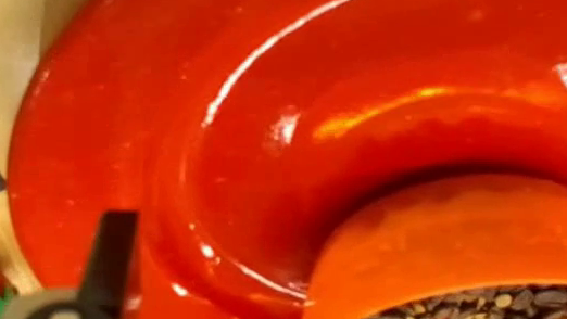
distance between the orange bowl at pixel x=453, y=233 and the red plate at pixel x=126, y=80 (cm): 10
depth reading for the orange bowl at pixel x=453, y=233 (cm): 23
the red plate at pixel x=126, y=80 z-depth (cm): 20
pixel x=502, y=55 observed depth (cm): 22
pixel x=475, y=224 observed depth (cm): 24
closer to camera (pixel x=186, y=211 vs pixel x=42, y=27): pixel x=42, y=27
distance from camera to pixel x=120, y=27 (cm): 19
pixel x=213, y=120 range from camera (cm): 23
